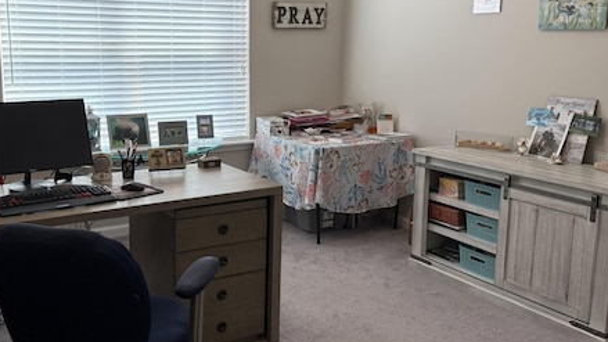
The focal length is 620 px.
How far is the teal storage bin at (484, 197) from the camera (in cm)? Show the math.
Endpoints: (463, 191), (500, 199)
Real size ≈ 21.0 cm
Apparent size = √((500 − 463)² + (199 − 191)²) = 38 px
Depth = focal length × real size ÷ apparent size = 620 × 21.0 ÷ 38 = 342.6 cm
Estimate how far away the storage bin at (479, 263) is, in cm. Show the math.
Endpoints: (460, 244), (493, 282)
Real size ≈ 28.6 cm
Apparent size = √((493 − 460)² + (282 − 244)²) = 50 px
Depth = focal length × real size ÷ apparent size = 620 × 28.6 ÷ 50 = 354.6 cm
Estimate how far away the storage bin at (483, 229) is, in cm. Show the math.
Endpoints: (465, 223), (497, 232)
Real size ≈ 18.7 cm
Apparent size = √((497 − 465)² + (232 − 223)²) = 33 px
Depth = focal length × real size ÷ apparent size = 620 × 18.7 ÷ 33 = 351.3 cm
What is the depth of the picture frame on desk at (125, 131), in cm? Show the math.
Endpoints: (107, 131), (149, 131)
Real size ≈ 22.9 cm
Apparent size = 149 − 107 = 42 px
Depth = focal length × real size ÷ apparent size = 620 × 22.9 ÷ 42 = 338.0 cm
